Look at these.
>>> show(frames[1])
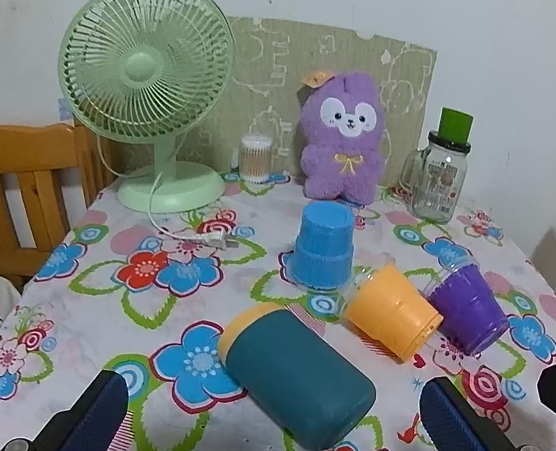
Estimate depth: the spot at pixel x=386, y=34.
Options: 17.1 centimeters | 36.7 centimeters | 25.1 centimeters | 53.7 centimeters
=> 53.7 centimeters
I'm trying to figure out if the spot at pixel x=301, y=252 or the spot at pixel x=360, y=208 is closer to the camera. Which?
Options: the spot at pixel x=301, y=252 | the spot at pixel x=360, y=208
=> the spot at pixel x=301, y=252
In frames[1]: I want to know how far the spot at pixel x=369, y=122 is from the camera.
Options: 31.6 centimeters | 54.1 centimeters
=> 54.1 centimeters
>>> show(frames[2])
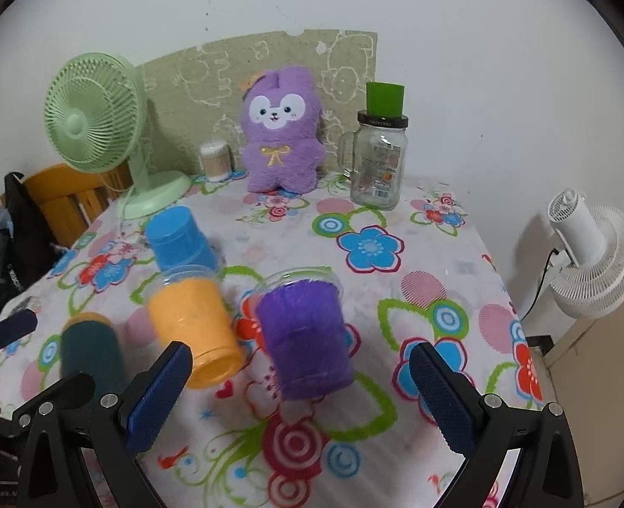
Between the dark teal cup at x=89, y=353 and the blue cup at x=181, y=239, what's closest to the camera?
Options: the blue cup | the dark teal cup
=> the dark teal cup
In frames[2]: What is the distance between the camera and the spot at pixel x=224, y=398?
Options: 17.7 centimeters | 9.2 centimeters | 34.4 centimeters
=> 17.7 centimeters
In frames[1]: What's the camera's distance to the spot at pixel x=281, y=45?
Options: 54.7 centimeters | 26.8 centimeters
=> 54.7 centimeters
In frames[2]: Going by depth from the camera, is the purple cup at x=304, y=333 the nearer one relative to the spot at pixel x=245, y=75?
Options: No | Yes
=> Yes
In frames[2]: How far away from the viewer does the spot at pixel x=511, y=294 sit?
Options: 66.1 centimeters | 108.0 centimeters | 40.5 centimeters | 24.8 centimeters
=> 66.1 centimeters
